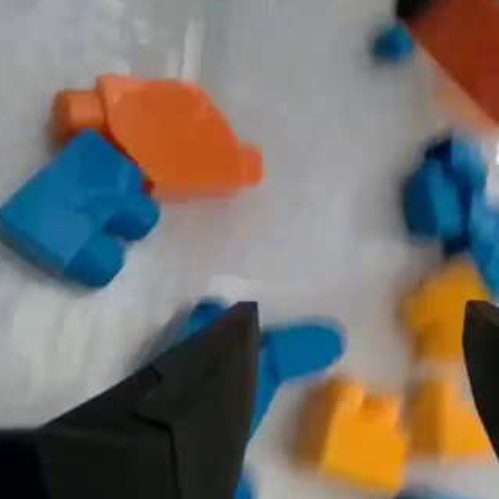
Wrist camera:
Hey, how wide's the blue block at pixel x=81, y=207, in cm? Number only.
7
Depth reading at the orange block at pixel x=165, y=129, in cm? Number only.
28
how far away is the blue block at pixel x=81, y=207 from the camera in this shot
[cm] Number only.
24
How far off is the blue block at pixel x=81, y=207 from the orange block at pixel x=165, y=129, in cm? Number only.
7
